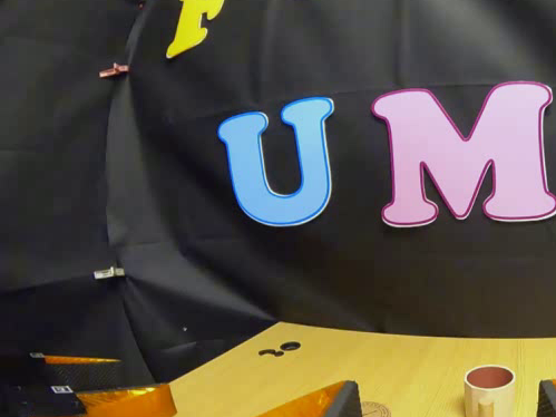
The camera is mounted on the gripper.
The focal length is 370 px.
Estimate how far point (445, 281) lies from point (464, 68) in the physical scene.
Approximately 51.2 cm.
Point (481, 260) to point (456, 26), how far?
Approximately 56.1 cm.
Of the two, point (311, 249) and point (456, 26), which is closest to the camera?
Point (456, 26).
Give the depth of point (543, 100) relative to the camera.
Approximately 50.4 cm.
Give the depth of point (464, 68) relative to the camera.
Approximately 58.2 cm.
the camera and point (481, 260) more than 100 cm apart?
No.
